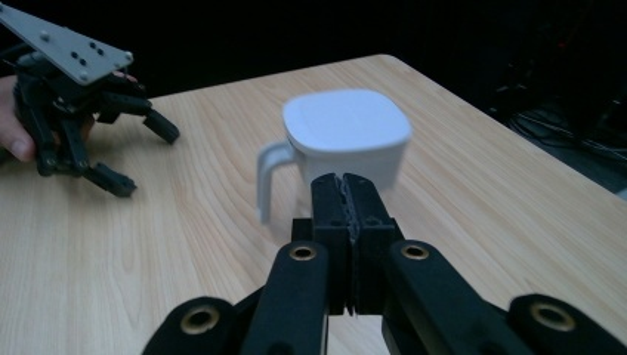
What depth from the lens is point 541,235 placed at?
0.306m

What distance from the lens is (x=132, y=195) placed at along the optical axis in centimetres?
31.6

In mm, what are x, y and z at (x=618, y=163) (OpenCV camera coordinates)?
(1347, -66, 1401)

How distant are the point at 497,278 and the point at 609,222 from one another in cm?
15.8

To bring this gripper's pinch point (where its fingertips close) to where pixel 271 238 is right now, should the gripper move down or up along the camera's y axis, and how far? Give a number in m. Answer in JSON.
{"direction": "down", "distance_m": 0.046}

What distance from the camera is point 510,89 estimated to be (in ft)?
5.049

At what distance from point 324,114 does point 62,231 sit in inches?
10.01

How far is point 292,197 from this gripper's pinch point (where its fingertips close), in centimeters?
21.7

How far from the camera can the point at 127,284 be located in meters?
0.252

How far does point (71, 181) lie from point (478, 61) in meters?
1.584

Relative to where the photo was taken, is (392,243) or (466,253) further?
(466,253)

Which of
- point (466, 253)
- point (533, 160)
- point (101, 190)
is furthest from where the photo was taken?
point (533, 160)

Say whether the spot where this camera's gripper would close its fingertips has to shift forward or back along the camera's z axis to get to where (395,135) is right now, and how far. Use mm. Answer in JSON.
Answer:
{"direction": "forward", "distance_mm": 107}

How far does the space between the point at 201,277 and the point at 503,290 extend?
0.248 m

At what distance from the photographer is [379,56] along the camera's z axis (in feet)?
1.904

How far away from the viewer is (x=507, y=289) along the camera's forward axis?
265mm

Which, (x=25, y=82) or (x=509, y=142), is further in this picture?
(x=509, y=142)

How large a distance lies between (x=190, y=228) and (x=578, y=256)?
1.170 ft

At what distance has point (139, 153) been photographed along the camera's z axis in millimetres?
362

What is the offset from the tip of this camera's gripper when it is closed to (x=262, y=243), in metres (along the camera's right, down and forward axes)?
(-0.053, 0.049, 0.173)

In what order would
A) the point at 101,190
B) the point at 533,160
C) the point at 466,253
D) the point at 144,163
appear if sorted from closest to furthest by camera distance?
the point at 466,253
the point at 101,190
the point at 144,163
the point at 533,160

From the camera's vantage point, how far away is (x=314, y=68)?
53.6cm

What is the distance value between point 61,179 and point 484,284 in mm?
414

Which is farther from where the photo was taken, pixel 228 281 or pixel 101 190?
pixel 101 190

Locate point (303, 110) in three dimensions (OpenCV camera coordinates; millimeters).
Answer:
(-6, -50, 237)

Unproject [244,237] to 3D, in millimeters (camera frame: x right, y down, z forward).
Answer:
(-61, 53, 288)

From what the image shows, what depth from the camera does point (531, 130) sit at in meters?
1.564
